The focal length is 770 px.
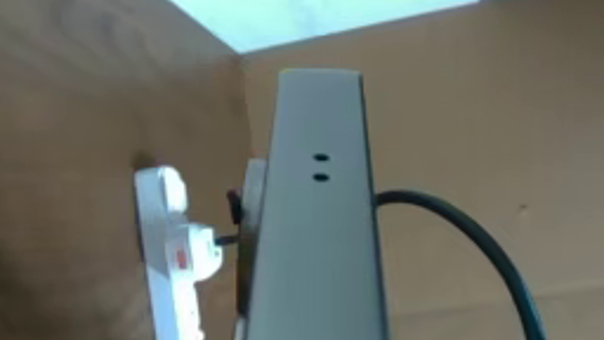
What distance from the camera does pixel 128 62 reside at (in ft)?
2.397

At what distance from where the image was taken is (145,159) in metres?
0.730

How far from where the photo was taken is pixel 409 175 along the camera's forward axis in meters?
1.052

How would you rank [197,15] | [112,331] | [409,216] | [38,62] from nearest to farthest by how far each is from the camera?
[38,62] → [112,331] → [197,15] → [409,216]

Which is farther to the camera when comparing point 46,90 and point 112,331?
point 112,331

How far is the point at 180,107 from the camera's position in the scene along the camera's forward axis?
2.808 ft

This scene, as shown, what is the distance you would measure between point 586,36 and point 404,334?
18.07 inches

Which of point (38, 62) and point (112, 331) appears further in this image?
point (112, 331)

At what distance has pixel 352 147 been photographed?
118mm

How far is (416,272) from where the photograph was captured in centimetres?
102.9

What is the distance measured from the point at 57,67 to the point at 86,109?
47 mm

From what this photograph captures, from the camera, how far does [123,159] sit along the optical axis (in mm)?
681

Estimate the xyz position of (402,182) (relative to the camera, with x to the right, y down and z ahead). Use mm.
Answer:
(136, 17, 1055)

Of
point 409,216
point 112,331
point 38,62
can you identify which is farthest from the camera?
point 409,216

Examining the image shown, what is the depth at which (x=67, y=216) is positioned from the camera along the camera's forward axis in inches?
22.38

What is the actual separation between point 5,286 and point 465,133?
27.62 inches

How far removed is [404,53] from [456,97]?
0.096 metres

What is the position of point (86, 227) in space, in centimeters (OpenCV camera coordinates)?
(-16.7, 4.4, 59.0)

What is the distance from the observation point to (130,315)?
2.117ft

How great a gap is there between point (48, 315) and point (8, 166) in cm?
10.5

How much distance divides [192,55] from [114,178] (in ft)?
1.004

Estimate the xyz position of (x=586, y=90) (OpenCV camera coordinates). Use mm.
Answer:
(370, -103, 1002)
